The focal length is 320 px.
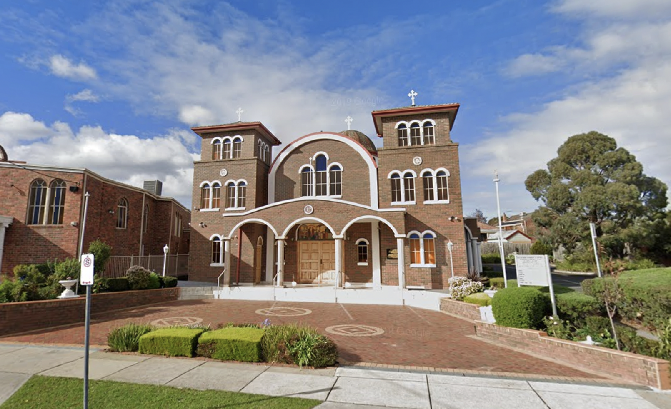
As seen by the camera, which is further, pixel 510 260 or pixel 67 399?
pixel 510 260

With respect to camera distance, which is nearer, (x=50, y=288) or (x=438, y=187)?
(x=50, y=288)

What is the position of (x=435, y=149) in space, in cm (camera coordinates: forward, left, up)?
(1909, -600, 328)

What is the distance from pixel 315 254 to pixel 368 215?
4.90m

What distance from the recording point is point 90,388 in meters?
5.46

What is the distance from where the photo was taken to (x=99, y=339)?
9062 mm

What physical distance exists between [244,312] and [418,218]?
10.7 metres

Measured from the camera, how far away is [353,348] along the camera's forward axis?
813 cm

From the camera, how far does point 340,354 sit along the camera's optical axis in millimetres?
7660

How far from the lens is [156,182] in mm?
30219

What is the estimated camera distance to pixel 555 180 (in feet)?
83.0

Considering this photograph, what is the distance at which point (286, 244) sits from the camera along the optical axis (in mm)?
20625

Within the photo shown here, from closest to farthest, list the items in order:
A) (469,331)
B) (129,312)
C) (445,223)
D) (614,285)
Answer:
(614,285) → (469,331) → (129,312) → (445,223)

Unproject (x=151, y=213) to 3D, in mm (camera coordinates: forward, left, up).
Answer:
(24172, 13937, -710)

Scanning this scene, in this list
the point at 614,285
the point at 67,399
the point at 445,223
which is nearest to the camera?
the point at 67,399

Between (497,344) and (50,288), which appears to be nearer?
(497,344)

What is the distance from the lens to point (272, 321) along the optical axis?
11.2 meters

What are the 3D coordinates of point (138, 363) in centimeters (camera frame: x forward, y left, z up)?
(681, 419, -340)

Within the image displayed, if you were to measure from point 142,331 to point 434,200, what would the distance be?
15.4 m

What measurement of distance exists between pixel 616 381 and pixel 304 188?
1747cm

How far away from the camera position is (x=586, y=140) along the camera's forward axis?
24.2m

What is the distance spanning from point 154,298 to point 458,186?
1709 cm

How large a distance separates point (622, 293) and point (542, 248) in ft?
83.2
